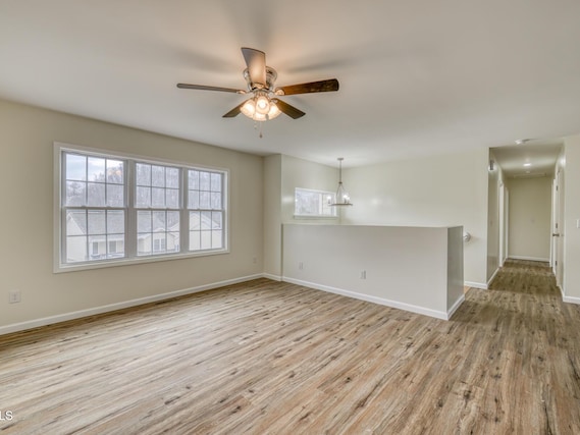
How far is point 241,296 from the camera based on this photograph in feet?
14.4

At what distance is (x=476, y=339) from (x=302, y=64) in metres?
3.32

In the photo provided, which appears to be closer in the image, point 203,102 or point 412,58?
point 412,58

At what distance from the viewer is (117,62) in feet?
7.22

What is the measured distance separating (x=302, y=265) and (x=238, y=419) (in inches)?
134

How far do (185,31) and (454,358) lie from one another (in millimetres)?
3548

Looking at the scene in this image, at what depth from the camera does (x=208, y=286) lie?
15.7 feet

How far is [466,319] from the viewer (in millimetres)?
3538

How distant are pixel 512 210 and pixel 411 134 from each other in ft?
21.5

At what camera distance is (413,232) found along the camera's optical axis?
376 cm

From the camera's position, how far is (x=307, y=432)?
5.52ft

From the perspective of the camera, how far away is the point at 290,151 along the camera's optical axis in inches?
205

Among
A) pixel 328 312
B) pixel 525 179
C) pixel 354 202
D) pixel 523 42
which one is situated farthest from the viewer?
pixel 525 179

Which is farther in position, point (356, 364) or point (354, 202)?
point (354, 202)

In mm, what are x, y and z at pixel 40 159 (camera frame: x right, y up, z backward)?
(-2959, 688, -3129)

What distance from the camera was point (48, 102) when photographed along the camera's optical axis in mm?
2963

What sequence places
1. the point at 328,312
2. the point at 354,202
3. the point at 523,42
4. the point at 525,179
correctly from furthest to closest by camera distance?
the point at 525,179 > the point at 354,202 > the point at 328,312 > the point at 523,42

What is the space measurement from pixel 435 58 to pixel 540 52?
2.39 feet

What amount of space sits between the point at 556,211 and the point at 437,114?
445cm

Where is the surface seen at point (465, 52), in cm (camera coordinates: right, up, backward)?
(133, 125, -207)

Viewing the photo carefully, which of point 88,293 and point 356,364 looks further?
point 88,293

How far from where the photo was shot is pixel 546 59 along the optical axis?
2.13 metres

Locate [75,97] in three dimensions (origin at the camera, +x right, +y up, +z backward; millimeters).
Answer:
(-2286, 1283, -2826)
